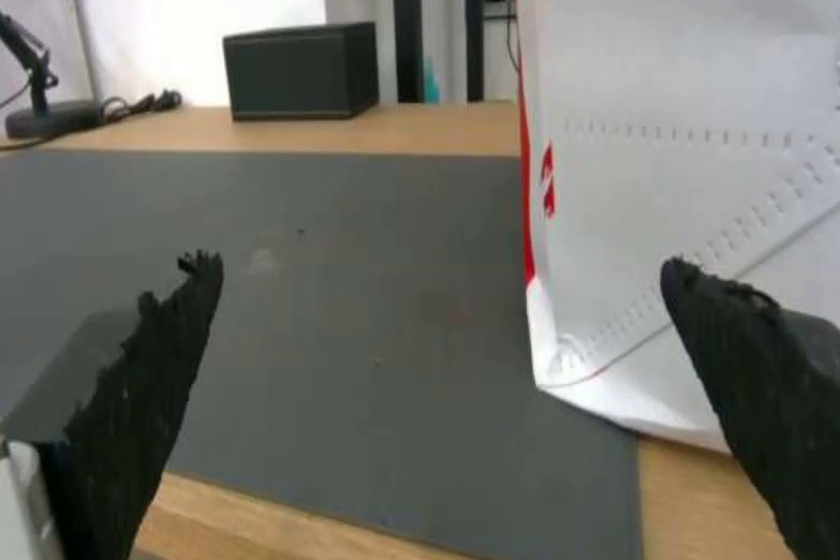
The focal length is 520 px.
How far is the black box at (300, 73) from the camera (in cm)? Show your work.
Real size ≈ 22.9 cm
Opposite edges: (228, 79), (376, 68)
Size in the image = √((376 − 228)² + (79 − 68)²) = 148 px
Distance = focal length × real size ÷ size in the image = 520 × 22.9 ÷ 148 = 80.5 cm
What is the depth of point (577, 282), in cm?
23.3
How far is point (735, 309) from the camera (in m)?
0.101
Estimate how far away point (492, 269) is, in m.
0.353
